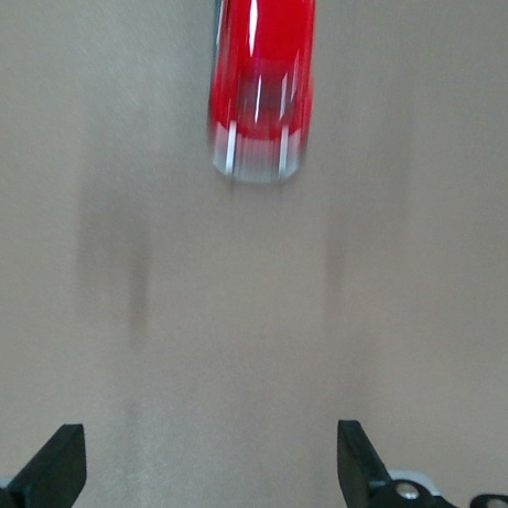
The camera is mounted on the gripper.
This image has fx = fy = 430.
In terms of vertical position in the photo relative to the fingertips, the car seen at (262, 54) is further up.
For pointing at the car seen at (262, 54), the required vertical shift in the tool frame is up.
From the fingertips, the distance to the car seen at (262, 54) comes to 144 millimetres.
